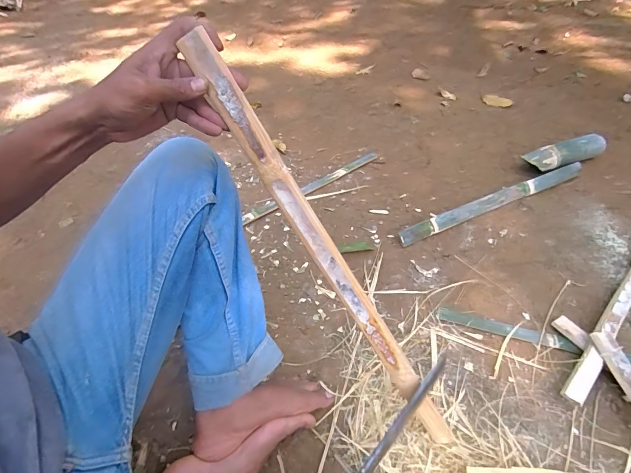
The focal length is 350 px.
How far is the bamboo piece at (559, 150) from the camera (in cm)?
111.8
